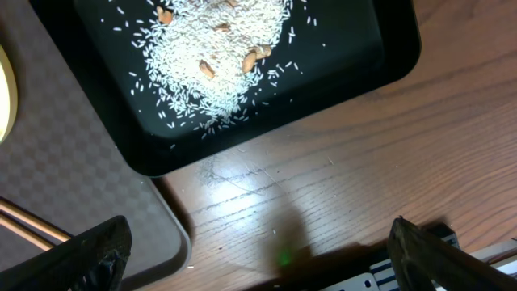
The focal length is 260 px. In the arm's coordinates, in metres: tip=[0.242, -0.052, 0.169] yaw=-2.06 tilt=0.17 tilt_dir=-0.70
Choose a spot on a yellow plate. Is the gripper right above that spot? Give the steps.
Yellow plate: pixel (11, 103)
Spot straight below the gripper: (251, 139)
Error right in the image ≈ -0.232 m
Error up in the image ≈ 0.029 m
Image right, in the arm's axes = (cos(yaw), sin(yaw)) = (cos(-2.06), sin(-2.06)) = (-0.470, -0.883)
Image up, in the arm's axes = (-sin(yaw), cos(yaw)) = (0.883, -0.470)
Move = error right × image right + error up × image up = -0.232 × (-0.470, -0.883) + 0.029 × (0.883, -0.470) = (0.135, 0.191) m
New position = tip + move = (0.242, -0.052) + (0.135, 0.191) = (0.377, 0.139) m
Length of the move = √(0.135² + 0.191²) = 0.234 m
Lined up (within 0.02 m)? 0.234 ≥ 0.02, so no
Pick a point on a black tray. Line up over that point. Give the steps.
Black tray: pixel (367, 28)
Spot straight below the gripper: (251, 139)
Error right in the image ≈ 0.109 m
Error up in the image ≈ 0.099 m
Image right, in the arm's axes = (cos(yaw), sin(yaw)) = (cos(-2.06), sin(-2.06)) = (-0.470, -0.883)
Image up, in the arm's axes = (-sin(yaw), cos(yaw)) = (0.883, -0.470)
Move = error right × image right + error up × image up = 0.109 × (-0.470, -0.883) + 0.099 × (0.883, -0.470) = (0.036, -0.143) m
New position = tip + move = (0.242, -0.052) + (0.036, -0.143) = (0.278, -0.195) m
Length of the move = √(0.036² + (-0.143)²) = 0.147 m
Lined up before the move (within 0.02 m)? 0.147 ≥ 0.02, so no
